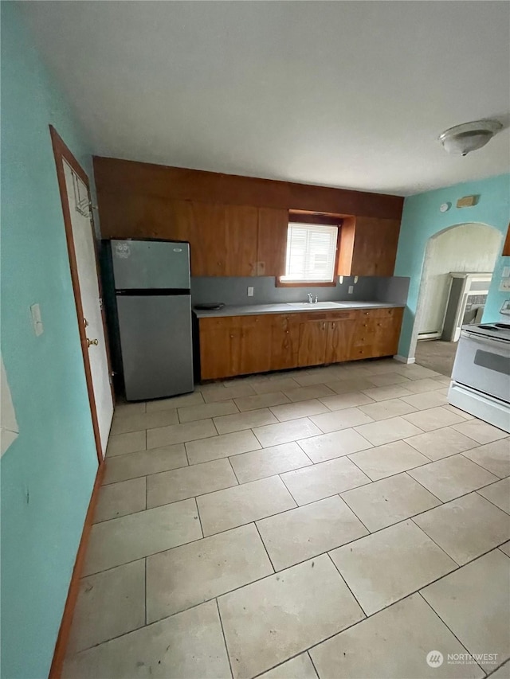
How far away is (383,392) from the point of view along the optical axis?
329 cm

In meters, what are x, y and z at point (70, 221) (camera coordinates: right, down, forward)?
(-1.08, -0.69, 1.63)

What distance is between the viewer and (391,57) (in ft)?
4.16

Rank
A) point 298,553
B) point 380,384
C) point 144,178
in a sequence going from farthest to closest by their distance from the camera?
point 380,384 → point 144,178 → point 298,553

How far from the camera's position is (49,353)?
1196 mm

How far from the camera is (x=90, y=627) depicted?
115cm

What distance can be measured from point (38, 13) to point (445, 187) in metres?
4.03

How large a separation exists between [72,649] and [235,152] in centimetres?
321

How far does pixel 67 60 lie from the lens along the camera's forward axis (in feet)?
4.41

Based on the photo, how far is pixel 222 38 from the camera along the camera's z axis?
3.89ft

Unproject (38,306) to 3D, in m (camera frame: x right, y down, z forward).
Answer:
(-0.86, -0.13, 1.11)

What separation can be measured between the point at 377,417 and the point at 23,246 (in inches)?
115

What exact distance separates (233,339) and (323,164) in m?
2.05

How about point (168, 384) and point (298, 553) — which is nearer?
point (298, 553)

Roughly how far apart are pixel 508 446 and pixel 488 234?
14.8 feet

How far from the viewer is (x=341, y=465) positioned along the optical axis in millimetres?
2102

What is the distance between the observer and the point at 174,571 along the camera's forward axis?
1373mm

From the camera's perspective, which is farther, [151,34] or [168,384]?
[168,384]

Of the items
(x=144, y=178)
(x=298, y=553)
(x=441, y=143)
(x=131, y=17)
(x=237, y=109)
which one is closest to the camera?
(x=131, y=17)

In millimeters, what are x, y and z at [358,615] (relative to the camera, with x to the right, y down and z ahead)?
(457, 1216, 1220)

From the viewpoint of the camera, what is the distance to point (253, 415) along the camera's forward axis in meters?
2.75

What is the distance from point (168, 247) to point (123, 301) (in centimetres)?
66
